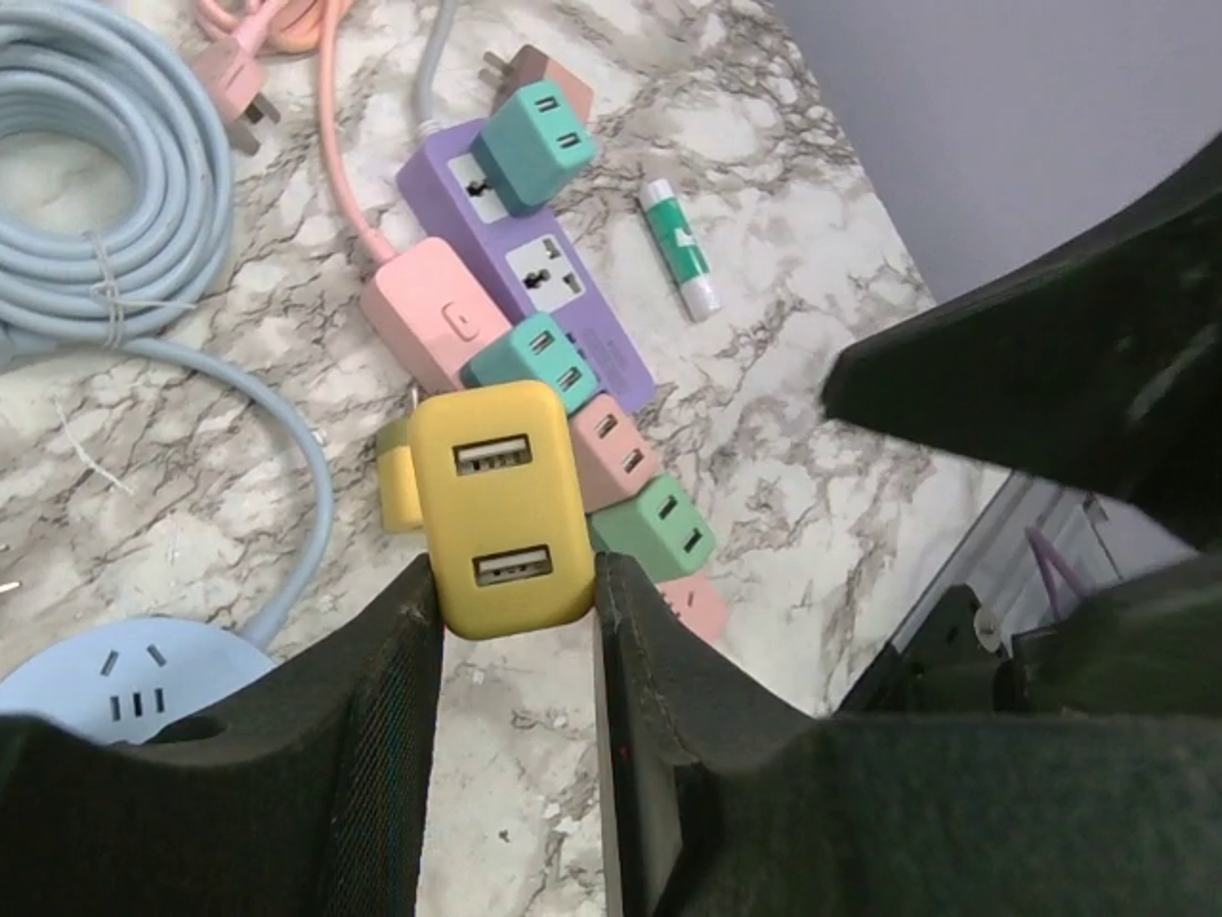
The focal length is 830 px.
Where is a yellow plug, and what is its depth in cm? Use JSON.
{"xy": [489, 434], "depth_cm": 13.0}
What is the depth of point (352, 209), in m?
0.365
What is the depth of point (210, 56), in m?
0.335
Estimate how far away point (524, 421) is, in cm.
13.0
